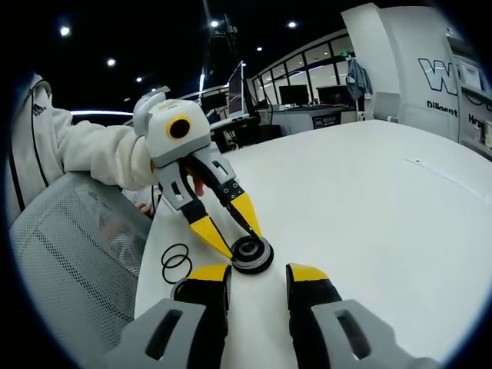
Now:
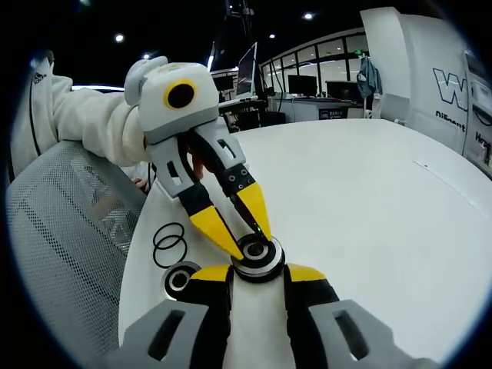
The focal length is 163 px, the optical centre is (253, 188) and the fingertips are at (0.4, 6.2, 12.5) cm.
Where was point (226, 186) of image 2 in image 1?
[222, 197]
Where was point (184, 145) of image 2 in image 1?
[184, 169]
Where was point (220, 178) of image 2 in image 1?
[216, 192]
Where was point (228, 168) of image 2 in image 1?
[222, 183]
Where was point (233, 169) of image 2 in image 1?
[226, 183]
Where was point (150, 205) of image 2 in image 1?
[156, 228]
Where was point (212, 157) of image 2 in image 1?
[209, 175]
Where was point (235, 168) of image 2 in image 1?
[228, 183]
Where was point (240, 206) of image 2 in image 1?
[234, 212]
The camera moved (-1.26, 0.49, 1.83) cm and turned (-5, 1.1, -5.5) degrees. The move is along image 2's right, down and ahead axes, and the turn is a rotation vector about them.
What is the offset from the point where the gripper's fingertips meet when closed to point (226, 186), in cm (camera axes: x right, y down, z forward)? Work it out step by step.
Match in image 1: (222, 197)
Lens distortion: small
Corrected for the turn = (222, 197) rotated by (5, -1.1, 5.5) degrees = (219, 180)
Parallax in x = 219 - 226 = -7 px, too small to triangulate
Depth by eye ≈ 13.5 cm
Right of the camera = (x - centre x) * depth / focal length = (226 - 253) * 13.5 / 163 = -2.2 cm
Down from the camera = (y - centre y) * depth / focal length = (186 - 188) * 13.5 / 163 = -0.2 cm
Offset = (right, down, depth) - fingertips = (-2.2, -0.2, 13.5) - (0.4, 6.2, 12.5) = (-2.6, -6.4, 1.0) cm
Between the fingers? no
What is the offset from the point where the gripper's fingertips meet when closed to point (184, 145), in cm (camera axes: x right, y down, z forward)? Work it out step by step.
Match in image 1: (184, 169)
Lens distortion: small
Corrected for the turn = (184, 169) rotated by (5, -1.1, 5.5) degrees = (182, 147)
Parallax in x = 182 - 184 = -2 px, too small to triangulate
Depth by eye ≈ 15.6 cm
Right of the camera ≈ -7.2 cm
Down from the camera ≈ -4.6 cm
Offset = (right, down, depth) - fingertips = (-7.2, -4.6, 15.6) - (0.4, 6.2, 12.5) = (-7.6, -10.8, 3.1) cm
Between the fingers? no
